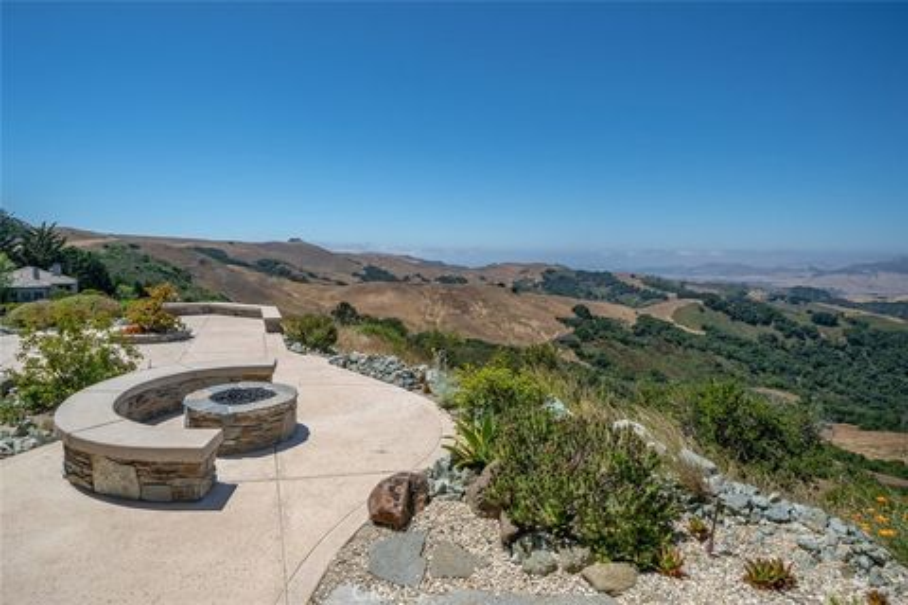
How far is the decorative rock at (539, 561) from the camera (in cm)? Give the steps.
Endpoints: (521, 563), (558, 563)
Physical size ≈ 25.8 cm
Size in the image = 558 - 521 = 37 px
Focal length ≈ 540 px
Depth = focal length * physical size / size in the image = 540 * 25.8 / 37 = 376.5 cm
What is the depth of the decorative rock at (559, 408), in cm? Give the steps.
Endpoints: (547, 398), (566, 417)
Physical size ≈ 33.0 cm
Size in the image = sqrt((566 - 547)^2 + (417 - 398)^2) = 27 px
Depth = focal length * physical size / size in the image = 540 * 33.0 / 27 = 660.0 cm
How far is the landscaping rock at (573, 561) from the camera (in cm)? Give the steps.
Endpoints: (558, 559), (594, 559)
Physical size ≈ 25.3 cm
Size in the image = 594 - 558 = 36 px
Depth = focal length * physical size / size in the image = 540 * 25.3 / 36 = 379.5 cm
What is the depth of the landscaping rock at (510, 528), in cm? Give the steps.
Endpoints: (505, 511), (507, 546)
Physical size ≈ 26.4 cm
Size in the image = sqrt((507 - 505)^2 + (546 - 511)^2) = 35 px
Depth = focal length * physical size / size in the image = 540 * 26.4 / 35 = 407.3 cm
